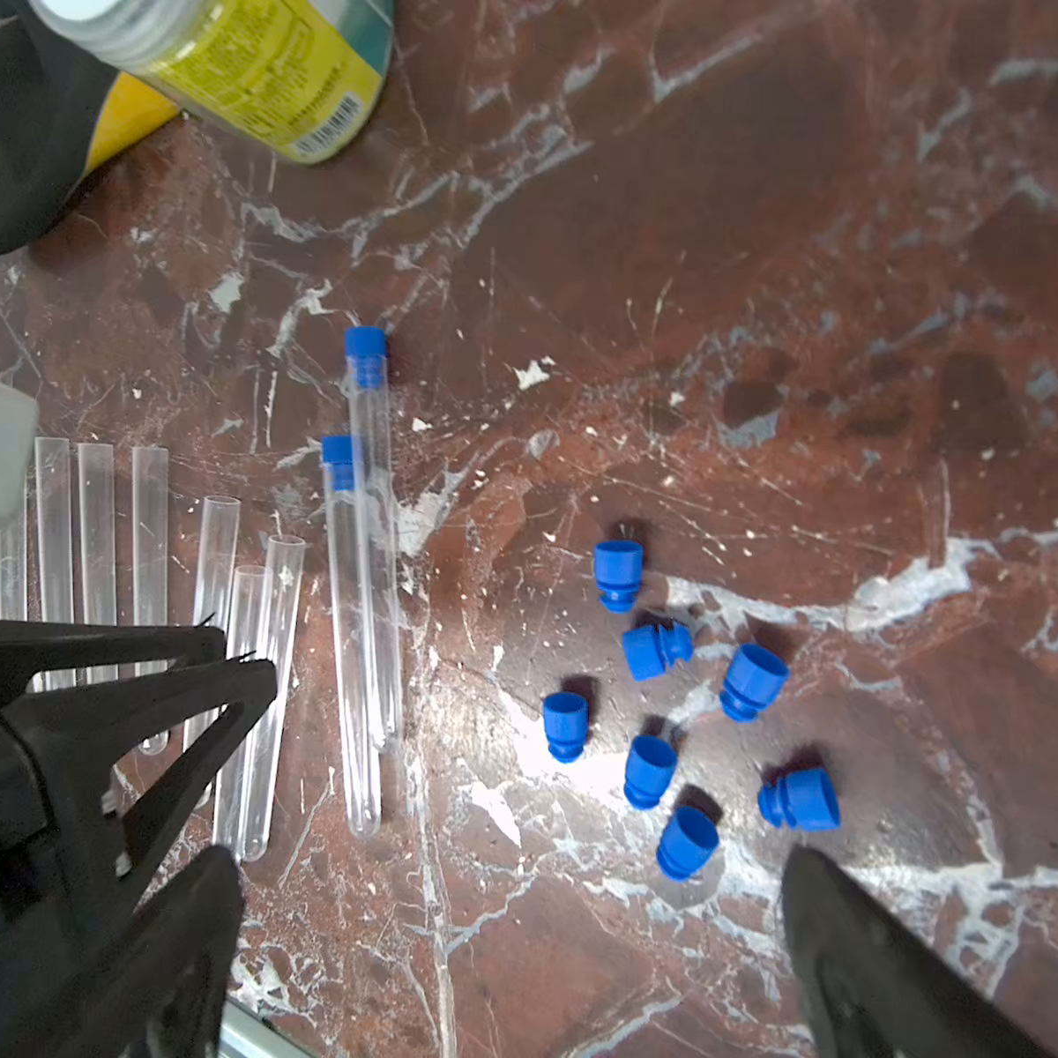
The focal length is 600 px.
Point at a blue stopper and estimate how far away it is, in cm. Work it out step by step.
Pixel: (757, 674)
Edge pixels: (732, 717), (769, 652)
Size in pixels = sqrt((769 - 732)**2 + (717 - 652)**2) = 75 px
Real size ~ 2.2 cm
Distance = focal length * real size / size in pixels = 600 * 2.2 / 75 = 17.6 cm
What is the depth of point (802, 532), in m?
0.18
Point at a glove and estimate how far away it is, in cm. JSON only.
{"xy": [28, 115], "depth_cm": 29.3}
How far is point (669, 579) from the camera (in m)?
0.20
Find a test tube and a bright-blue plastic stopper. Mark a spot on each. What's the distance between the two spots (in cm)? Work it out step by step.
Test tube: pixel (287, 548), depth ~ 27.0 cm
Bright-blue plastic stopper: pixel (799, 799), depth ~ 17.6 cm
Difference across the image ~ 19.7 cm
Depth difference = 27.0 - 17.6 = 9.4 cm
Total distance = sqrt(difference across the image**2 + depth difference**2) = sqrt(19.7**2 + 9.4**2) = 21.8 cm
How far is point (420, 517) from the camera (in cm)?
23.9
